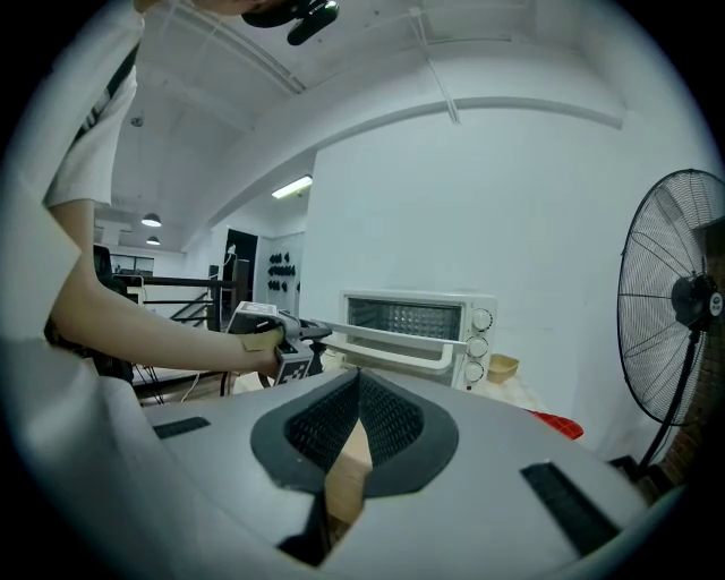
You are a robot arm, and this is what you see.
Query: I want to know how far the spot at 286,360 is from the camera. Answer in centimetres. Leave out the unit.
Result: 19.4
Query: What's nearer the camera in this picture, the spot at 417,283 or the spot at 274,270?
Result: spot at 417,283
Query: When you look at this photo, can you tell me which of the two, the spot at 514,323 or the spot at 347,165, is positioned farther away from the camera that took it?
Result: spot at 347,165
